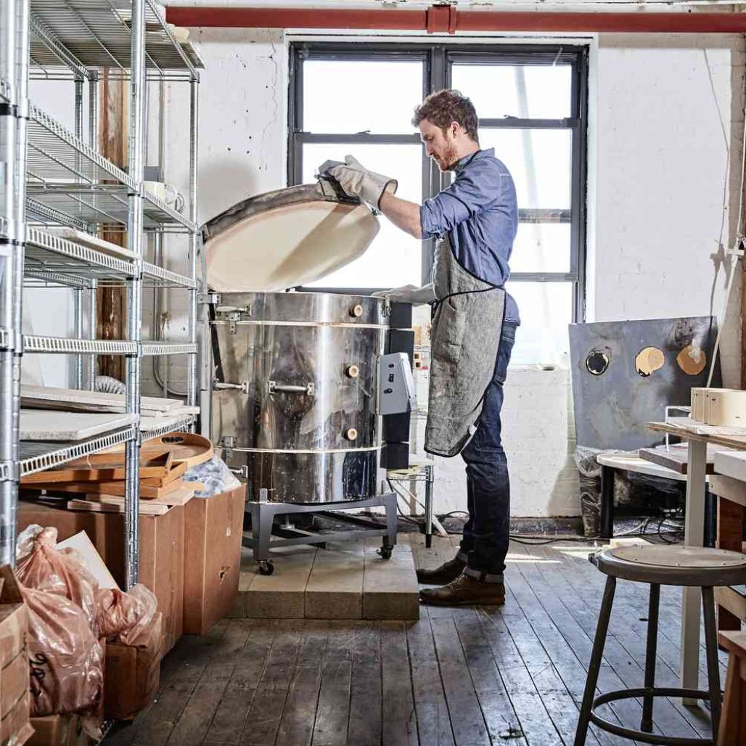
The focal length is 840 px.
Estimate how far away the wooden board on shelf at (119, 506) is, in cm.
204.9
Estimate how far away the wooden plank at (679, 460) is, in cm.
206.6
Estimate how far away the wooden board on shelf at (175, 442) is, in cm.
254.1
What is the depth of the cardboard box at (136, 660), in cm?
179.2
